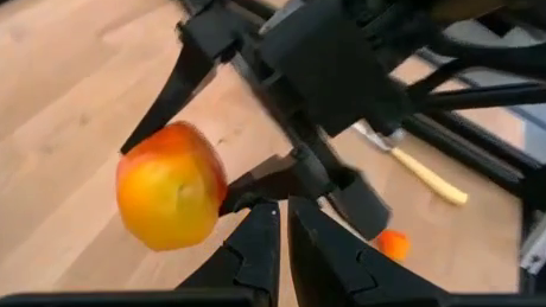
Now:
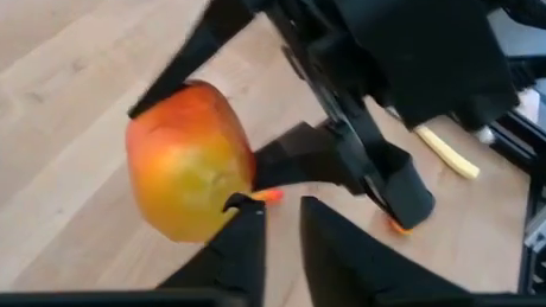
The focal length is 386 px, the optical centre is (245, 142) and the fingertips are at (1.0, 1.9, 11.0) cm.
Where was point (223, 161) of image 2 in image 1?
[188, 180]
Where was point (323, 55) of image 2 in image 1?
[268, 88]
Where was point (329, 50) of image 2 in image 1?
[271, 84]
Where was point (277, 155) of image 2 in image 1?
[244, 179]
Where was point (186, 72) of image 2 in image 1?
[169, 114]
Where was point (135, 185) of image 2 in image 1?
[118, 201]
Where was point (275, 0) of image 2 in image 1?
[237, 51]
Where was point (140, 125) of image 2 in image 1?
[128, 157]
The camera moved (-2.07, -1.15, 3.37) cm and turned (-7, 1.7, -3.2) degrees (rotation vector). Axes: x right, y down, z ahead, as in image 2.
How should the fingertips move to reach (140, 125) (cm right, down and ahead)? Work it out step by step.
Same point in image 1: (128, 157)
Lens distortion: small
Corrected for the turn = (128, 157) rotated by (7, -1.7, 3.2) degrees = (116, 103)
Parallax in x = 116 - 140 = -24 px
Pixels from centre = 116 - 245 = -129 px
Depth = (focal length * move right - pixels from centre * move ahead) / parallax = (386 * (-2.07) - (-129) * 3.37) / (-24) = (-799.02 - (-434.73)) / (-24) = -364.29 / (-24) = 15.2 cm
Right of the camera = (x - centre x) * depth / focal length = (140 - 245) * 15.2 / 386 = -4.1 cm
Down from the camera = (y - centre y) * depth / focal length = (125 - 142) * 15.2 / 386 = -0.7 cm
Offset = (right, down, depth) - fingertips = (-4.1, -0.7, 15.2) - (1.0, 1.9, 11.0) = (-5.1, -2.6, 4.2) cm
Between the fingers? no
